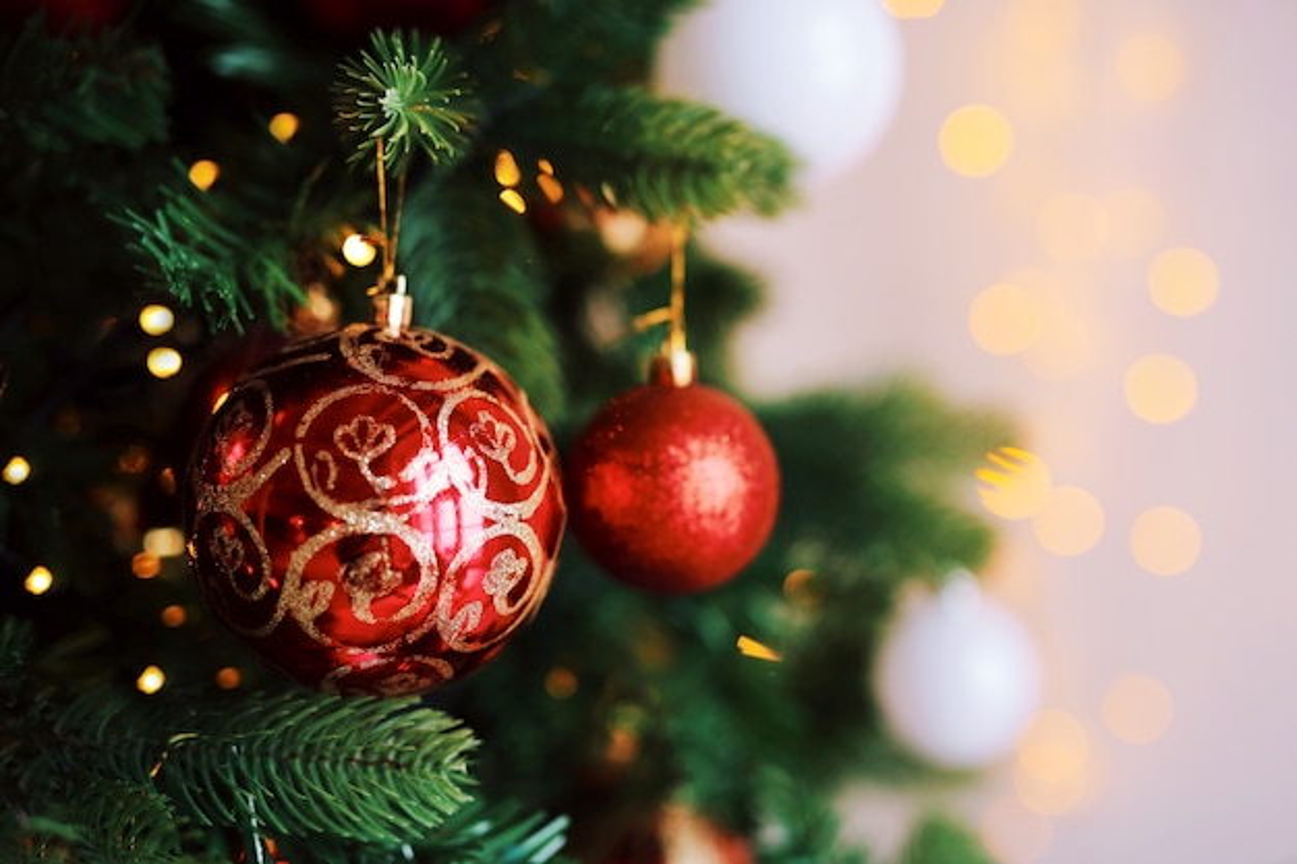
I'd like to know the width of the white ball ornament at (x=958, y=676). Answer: approximately 0.063 metres
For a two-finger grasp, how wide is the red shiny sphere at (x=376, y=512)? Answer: approximately 0.080 metres
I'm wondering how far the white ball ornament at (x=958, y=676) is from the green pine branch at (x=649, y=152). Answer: approximately 0.211 metres
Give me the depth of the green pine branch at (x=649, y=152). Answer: approximately 0.384 metres
